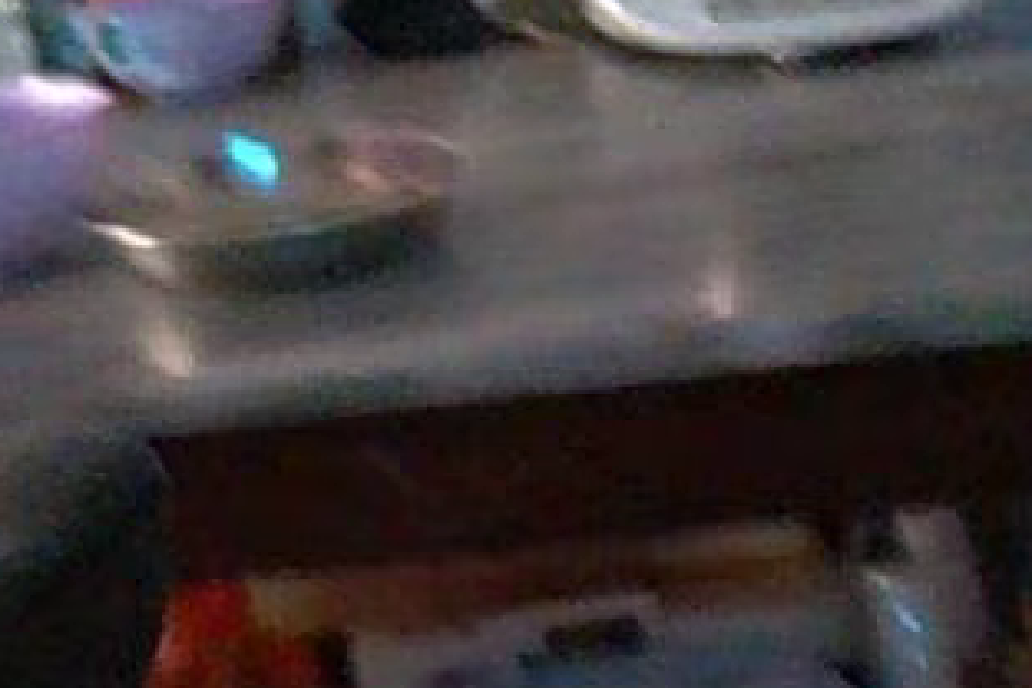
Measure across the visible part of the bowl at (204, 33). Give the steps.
Real span ≈ 12.7 cm
Edges: (99, 64), (287, 10)
Span in the image = √((287 − 99)² + (64 − 10)²) = 196 px
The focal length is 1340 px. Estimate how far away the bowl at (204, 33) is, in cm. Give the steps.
Distance from the camera = focal length × real span ÷ span in the image = 1340 × 12.7 ÷ 196 = 86.8 cm
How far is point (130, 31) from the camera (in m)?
0.831
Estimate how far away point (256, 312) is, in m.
0.475
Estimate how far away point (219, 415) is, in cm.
42.1
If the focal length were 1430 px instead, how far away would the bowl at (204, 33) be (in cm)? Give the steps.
Distance from the camera = focal length × real span ÷ span in the image = 1430 × 12.7 ÷ 196 = 92.7 cm
